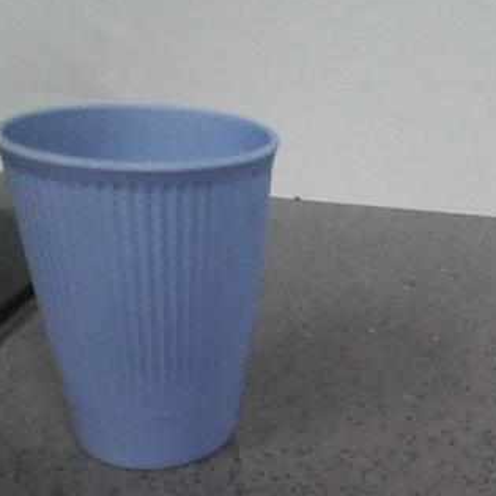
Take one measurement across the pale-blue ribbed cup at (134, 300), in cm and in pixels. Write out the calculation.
Actual span ≈ 12.4 cm
Edge pixels: (134, 104), (134, 466)
Span in the image = 466 - 104 = 362 px
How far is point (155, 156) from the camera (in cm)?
26.9
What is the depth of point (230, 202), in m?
0.216
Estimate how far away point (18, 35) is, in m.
0.508
